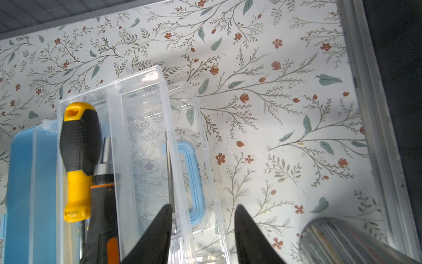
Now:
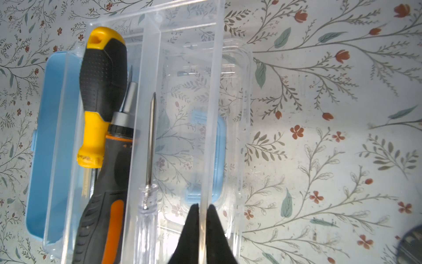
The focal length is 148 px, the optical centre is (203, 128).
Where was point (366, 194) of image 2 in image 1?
[273, 203]
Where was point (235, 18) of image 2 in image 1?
[168, 72]
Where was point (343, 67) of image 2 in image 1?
[246, 106]
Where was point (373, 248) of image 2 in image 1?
[284, 248]
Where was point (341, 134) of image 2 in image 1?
[250, 157]
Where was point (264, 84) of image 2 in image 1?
[194, 122]
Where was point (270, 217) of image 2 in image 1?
[207, 236]
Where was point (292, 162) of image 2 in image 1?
[219, 184]
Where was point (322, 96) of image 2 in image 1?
[235, 129]
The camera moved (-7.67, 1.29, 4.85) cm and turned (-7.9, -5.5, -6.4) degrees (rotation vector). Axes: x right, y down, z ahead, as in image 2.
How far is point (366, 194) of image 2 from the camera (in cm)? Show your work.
Same point in image 1: (273, 203)
Lens distortion: small, but non-square pixels can throw off triangulation
Estimated depth: about 17.3 cm
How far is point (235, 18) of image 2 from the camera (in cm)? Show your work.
Same point in image 1: (168, 72)
Lens distortion: small, but non-square pixels can throw off triangulation
Estimated depth: about 23.1 cm
